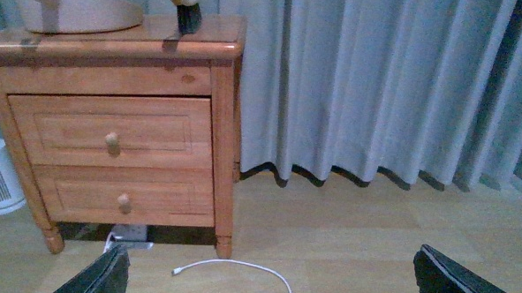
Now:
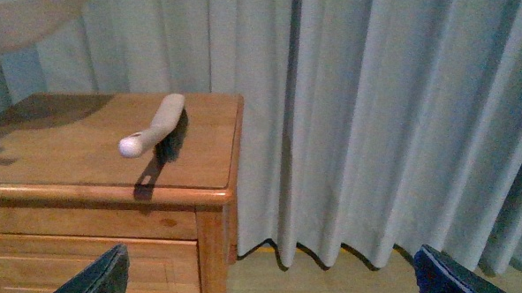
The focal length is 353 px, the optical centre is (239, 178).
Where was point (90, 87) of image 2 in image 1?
hidden
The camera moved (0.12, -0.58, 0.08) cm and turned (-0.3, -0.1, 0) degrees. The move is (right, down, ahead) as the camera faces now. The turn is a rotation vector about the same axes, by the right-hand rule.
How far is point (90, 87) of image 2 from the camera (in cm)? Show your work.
In image 1: hidden, so can't triangulate
Depth by eye ≈ 80.6 cm
